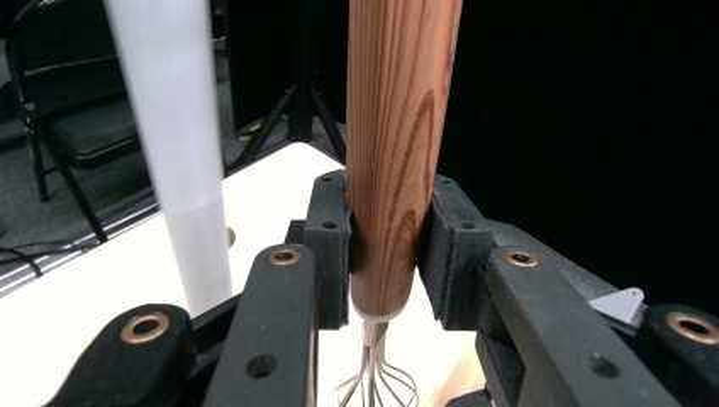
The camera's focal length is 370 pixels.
Operator: Check: the spot at pixel (109, 255) nearer than 100 cm to camera? Reply YES or NO.
Robot: YES
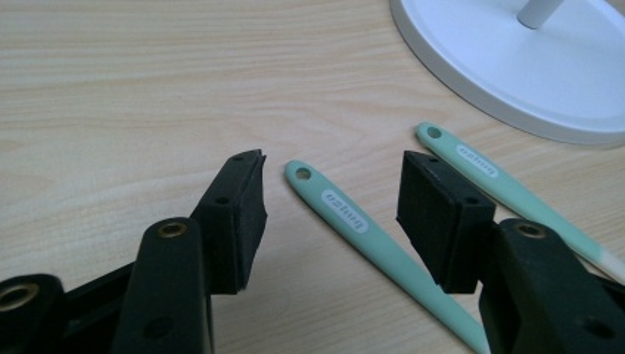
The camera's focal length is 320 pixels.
Operator: Check: the spot at pixel (230, 186) nearer than 4 cm to camera? Reply YES or NO.
Robot: NO
